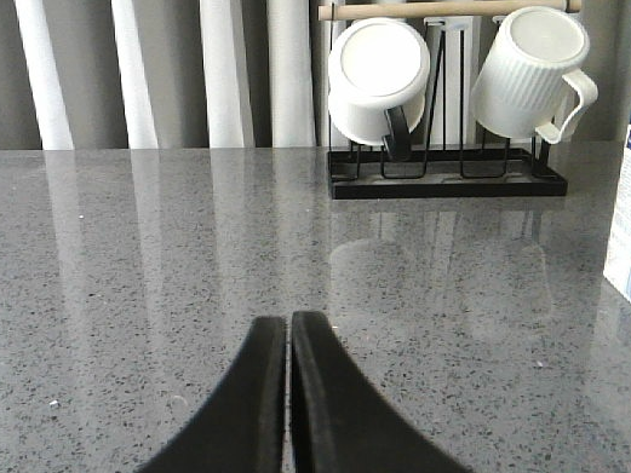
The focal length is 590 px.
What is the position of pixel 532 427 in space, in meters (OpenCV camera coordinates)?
(0.099, 0.087, 0.281)

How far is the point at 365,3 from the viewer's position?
27.83 inches

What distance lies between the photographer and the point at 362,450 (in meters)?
0.070

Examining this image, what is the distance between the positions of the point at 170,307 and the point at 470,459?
20.8cm

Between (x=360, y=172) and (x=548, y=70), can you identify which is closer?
(x=548, y=70)

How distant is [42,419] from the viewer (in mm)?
292

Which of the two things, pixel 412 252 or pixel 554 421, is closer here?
pixel 554 421

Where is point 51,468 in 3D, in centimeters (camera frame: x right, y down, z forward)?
(-11.5, 10.1, 26.3)

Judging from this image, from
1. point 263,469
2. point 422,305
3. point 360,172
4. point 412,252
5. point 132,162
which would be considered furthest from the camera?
point 132,162

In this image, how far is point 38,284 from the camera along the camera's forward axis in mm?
421

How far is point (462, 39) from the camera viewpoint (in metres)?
0.522

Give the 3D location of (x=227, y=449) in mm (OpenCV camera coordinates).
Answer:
(-10, 25, 71)

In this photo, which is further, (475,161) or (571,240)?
(475,161)

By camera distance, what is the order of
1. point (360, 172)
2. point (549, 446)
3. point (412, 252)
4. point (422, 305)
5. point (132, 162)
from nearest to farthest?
point (549, 446), point (422, 305), point (412, 252), point (360, 172), point (132, 162)

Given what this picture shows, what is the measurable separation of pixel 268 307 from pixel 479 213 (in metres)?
0.240

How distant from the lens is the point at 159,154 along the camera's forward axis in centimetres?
74.4

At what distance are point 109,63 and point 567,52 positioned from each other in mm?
553

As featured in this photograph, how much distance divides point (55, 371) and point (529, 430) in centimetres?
24.4

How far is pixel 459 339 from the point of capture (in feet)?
1.142

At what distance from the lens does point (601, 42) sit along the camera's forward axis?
29.64 inches

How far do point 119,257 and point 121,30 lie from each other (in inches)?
14.80

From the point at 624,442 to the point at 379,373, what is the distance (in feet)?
0.373

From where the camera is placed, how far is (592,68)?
768 mm
